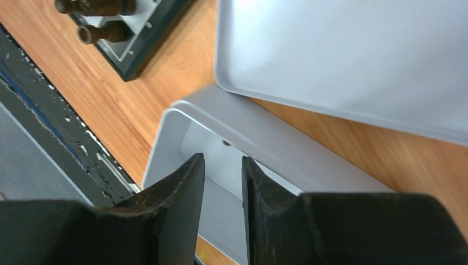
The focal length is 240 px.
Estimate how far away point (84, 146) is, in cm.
31.7
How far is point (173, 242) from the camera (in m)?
0.08
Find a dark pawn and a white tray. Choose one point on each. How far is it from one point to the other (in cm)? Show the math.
Dark pawn: at (114, 30), depth ≈ 18.6 cm
White tray: at (361, 61), depth ≈ 14.9 cm
Difference across the image ≈ 17.9 cm
Depth difference = 18.6 − 14.9 = 3.7 cm
Total distance = √(difference across the image² + depth difference²) = √(17.9² + 3.7²) = 18.3 cm
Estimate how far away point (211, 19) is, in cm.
17.7
